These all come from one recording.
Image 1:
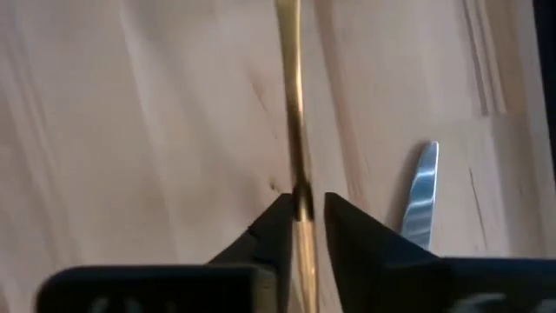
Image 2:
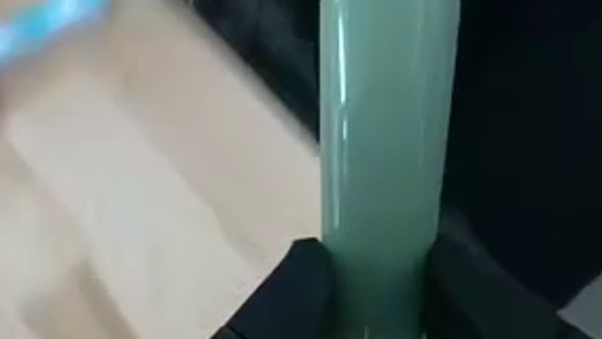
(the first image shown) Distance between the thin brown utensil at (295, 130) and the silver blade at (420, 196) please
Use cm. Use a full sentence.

The distance separating the thin brown utensil at (295, 130) and the silver blade at (420, 196) is roughly 6.6 cm.

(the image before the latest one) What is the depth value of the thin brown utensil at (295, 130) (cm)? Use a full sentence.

The range from the camera to the thin brown utensil at (295, 130) is 12.9 cm.

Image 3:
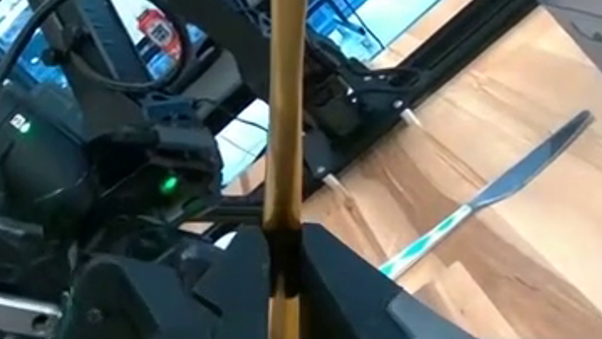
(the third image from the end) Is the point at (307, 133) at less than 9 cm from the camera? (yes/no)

no

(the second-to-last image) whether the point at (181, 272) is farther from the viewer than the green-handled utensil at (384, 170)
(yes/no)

yes

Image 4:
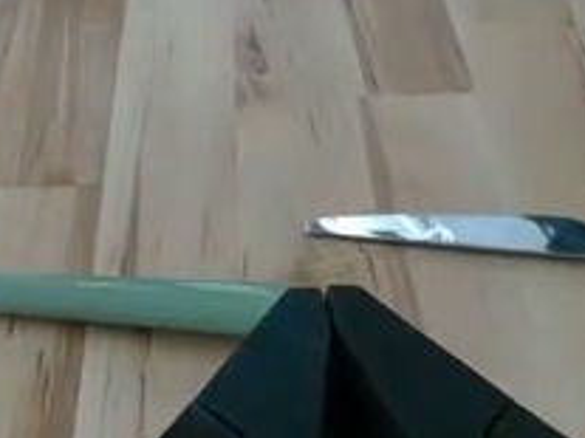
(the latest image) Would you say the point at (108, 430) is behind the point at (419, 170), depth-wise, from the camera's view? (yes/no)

no

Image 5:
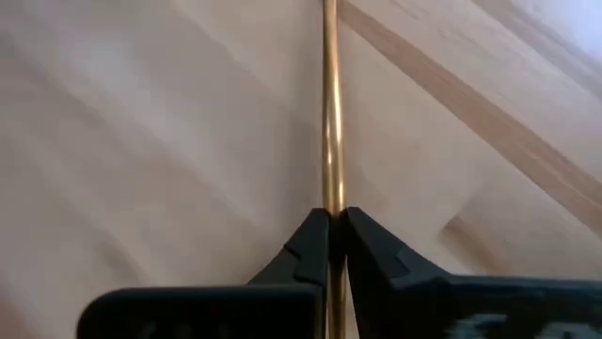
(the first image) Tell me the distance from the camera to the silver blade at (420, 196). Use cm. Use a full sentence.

The picture puts the silver blade at (420, 196) at a depth of 13.2 cm.

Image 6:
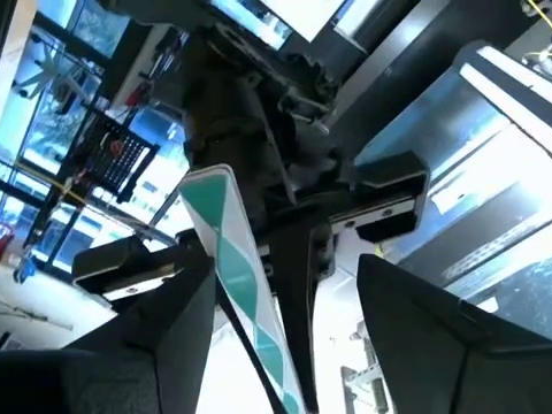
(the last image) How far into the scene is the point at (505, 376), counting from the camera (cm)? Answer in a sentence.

The distance from the camera to the point at (505, 376) comes out to 5.4 cm.

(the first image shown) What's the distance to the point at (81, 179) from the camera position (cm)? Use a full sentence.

The point at (81, 179) has a depth from the camera of 13.5 cm.

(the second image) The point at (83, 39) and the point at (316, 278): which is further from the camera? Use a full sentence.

Given the point at (83, 39) and the point at (316, 278), the farther one from the lens is the point at (83, 39).

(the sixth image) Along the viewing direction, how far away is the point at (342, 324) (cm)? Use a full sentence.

Along the camera's viewing axis, the point at (342, 324) is 344.6 cm out.

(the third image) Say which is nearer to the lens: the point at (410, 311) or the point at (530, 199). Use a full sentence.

In the depth comparison of the point at (410, 311) and the point at (530, 199), the closer one is the point at (410, 311).

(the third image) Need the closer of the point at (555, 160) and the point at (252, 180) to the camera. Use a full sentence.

Between the point at (555, 160) and the point at (252, 180), the one that comes first in depth is the point at (555, 160).

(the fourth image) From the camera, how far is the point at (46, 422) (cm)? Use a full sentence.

Looking through the camera, the point at (46, 422) is about 23.8 cm away.

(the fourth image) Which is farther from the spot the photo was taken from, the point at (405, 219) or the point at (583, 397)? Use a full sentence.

Given the point at (405, 219) and the point at (583, 397), the farther one from the lens is the point at (405, 219).

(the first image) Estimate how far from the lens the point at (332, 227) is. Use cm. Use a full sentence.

The range from the camera to the point at (332, 227) is 9.1 cm.

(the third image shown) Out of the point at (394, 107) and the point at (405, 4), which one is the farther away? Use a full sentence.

Of the pair the point at (394, 107) and the point at (405, 4), the one farther out is the point at (405, 4).

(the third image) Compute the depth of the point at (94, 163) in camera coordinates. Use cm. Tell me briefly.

The point at (94, 163) sits 25.5 cm from the camera.

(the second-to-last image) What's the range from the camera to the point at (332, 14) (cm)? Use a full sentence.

From the look of it, the point at (332, 14) is 13.0 cm from the camera.

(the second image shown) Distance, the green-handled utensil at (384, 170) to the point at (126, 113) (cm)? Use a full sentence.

The real-world distance between the green-handled utensil at (384, 170) and the point at (126, 113) is approximately 20.8 cm.

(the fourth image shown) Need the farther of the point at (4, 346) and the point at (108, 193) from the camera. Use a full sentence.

Of the point at (4, 346) and the point at (108, 193), the one farther from the camera is the point at (108, 193).

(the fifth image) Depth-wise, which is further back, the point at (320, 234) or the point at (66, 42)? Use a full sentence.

Depth comparison of the point at (320, 234) and the point at (66, 42): the farther is the point at (66, 42).

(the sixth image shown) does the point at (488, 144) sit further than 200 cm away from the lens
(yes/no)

yes

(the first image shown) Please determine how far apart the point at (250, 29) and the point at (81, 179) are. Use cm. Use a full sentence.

A straight line from the point at (250, 29) to the point at (81, 179) would be 10.8 cm long.

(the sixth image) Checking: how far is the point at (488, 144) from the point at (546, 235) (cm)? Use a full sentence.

The 3D distance between the point at (488, 144) and the point at (546, 235) comes to 74.5 cm.

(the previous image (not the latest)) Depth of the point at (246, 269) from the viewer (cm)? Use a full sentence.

The distance between the lens and the point at (246, 269) is 12.0 cm.

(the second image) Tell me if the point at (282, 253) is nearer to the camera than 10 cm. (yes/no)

no

